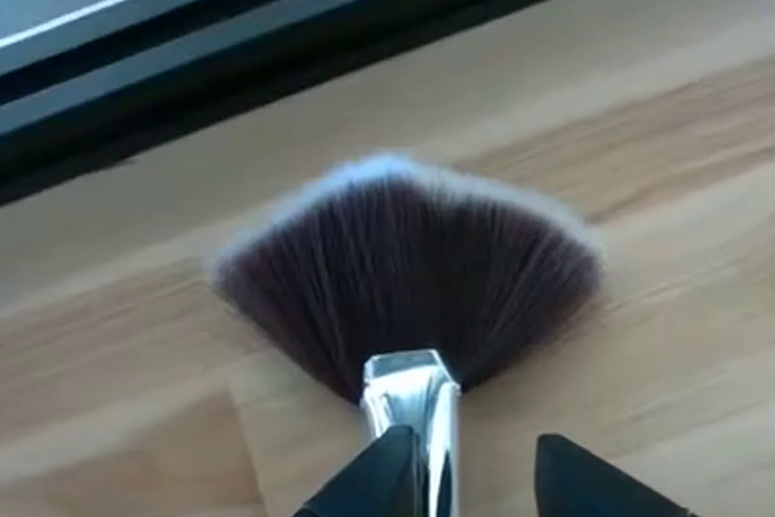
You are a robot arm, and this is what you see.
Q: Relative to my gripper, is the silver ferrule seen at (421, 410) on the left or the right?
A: Left.
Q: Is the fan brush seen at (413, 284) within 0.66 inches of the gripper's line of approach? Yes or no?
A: No.
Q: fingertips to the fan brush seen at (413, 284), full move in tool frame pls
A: Left 0.5 inches, then up 1.1 inches, then forward 0.4 inches.
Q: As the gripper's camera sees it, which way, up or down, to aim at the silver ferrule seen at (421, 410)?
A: Up.
